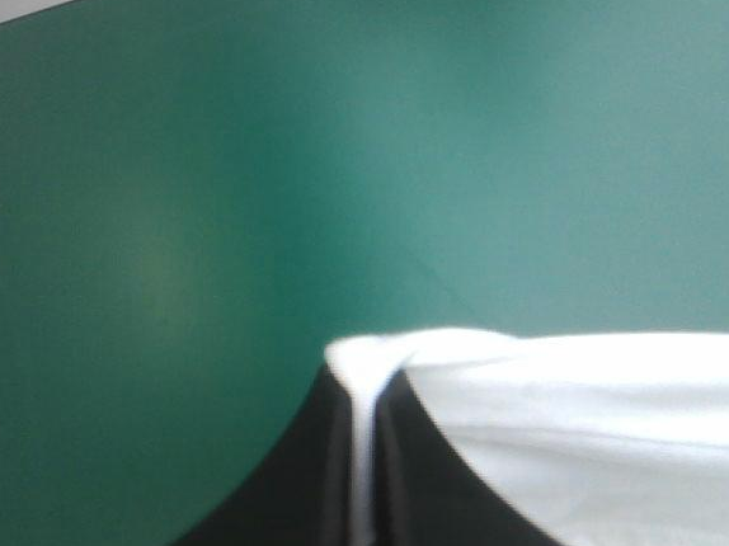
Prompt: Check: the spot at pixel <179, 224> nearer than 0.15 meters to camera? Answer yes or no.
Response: no

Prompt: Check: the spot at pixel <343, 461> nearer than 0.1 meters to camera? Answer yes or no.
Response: yes

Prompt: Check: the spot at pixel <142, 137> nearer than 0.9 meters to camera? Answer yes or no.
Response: yes

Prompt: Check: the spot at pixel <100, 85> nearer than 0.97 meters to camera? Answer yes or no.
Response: yes

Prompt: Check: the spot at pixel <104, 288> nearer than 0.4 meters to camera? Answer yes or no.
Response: yes

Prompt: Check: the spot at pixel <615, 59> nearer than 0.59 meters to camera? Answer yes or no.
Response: yes

